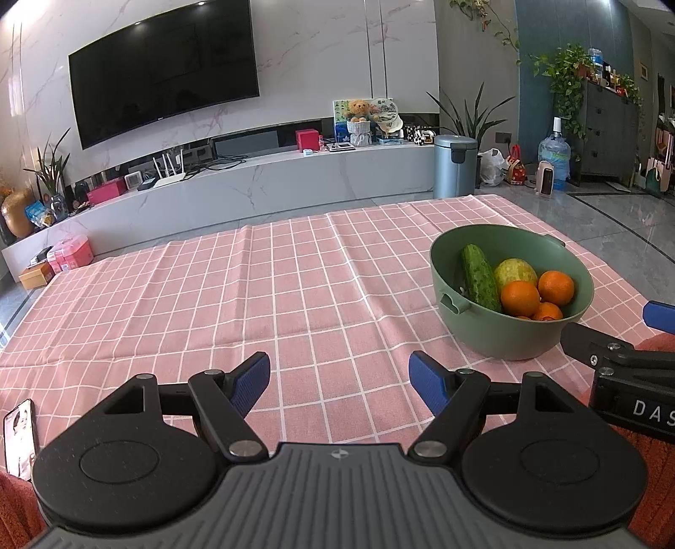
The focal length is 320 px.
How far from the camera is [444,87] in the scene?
1759mm

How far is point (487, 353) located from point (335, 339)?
0.165 metres

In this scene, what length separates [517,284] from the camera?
29.5 cm

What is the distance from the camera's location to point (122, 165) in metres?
1.607

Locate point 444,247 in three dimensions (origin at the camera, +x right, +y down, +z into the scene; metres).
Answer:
(0.127, -0.043, 0.366)

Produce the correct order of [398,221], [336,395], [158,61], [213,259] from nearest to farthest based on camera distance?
[336,395] < [213,259] < [398,221] < [158,61]

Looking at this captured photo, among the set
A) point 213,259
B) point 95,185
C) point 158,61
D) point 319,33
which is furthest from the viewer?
point 95,185

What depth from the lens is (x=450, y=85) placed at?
1.756 metres

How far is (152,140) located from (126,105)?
1.024 ft

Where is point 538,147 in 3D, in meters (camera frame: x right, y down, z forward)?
(1.676, -1.143, 2.077)

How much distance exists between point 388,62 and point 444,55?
1.363 feet

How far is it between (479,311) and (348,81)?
1884mm

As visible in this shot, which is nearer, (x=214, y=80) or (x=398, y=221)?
(x=398, y=221)

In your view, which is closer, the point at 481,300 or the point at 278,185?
the point at 481,300

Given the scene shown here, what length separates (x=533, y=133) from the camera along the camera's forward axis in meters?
2.016

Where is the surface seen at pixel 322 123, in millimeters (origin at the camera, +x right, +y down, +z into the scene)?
(-103, -1000, 1804)

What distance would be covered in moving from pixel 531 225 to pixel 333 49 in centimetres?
165.3

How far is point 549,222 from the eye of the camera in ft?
4.800

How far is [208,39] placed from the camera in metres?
1.243

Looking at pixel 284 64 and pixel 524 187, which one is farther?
pixel 524 187

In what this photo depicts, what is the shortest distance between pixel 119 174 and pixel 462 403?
7.516ft

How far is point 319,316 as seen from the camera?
1.263 feet

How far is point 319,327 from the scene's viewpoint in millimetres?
369
